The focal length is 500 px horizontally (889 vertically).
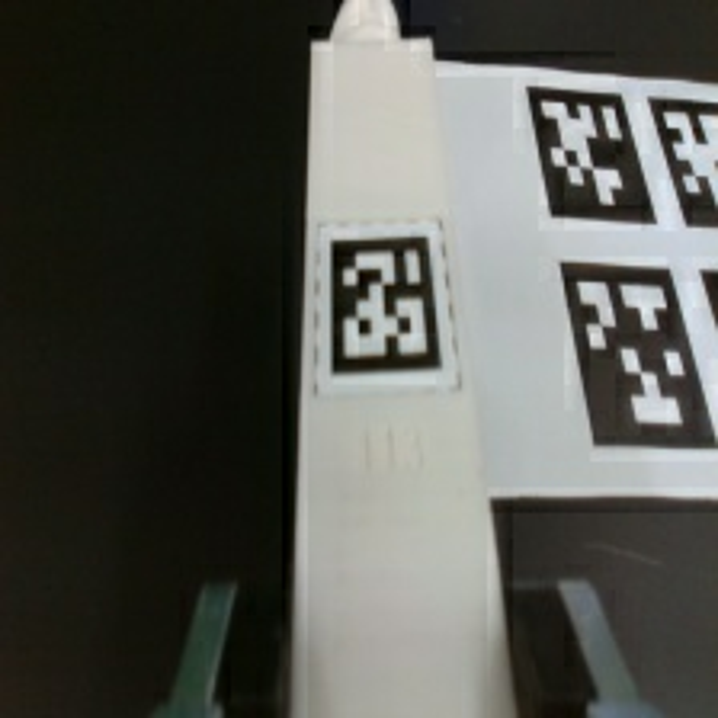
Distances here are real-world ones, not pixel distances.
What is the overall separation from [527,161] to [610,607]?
4.51 inches

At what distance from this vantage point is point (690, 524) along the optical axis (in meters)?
0.175

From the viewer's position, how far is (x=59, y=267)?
7.49 inches

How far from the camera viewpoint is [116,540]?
0.158 m

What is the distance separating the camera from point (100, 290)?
18.8 cm

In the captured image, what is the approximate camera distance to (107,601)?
15.1cm

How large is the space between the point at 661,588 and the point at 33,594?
0.196 m

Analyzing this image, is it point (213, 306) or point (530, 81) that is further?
point (530, 81)

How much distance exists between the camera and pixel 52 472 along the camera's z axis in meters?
0.164

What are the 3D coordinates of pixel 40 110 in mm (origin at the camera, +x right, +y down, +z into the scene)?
(-138, -58, 216)

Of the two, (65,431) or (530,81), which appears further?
(530,81)

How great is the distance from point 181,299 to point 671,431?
18.3 cm

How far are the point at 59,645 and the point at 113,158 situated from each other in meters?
0.114

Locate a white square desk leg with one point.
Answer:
[392,482]

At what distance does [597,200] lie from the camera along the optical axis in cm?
22.3

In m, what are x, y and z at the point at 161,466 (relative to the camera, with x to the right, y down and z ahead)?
(-0.066, 0.021, 0.167)

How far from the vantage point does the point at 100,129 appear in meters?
0.215

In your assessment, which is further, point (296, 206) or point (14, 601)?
point (296, 206)
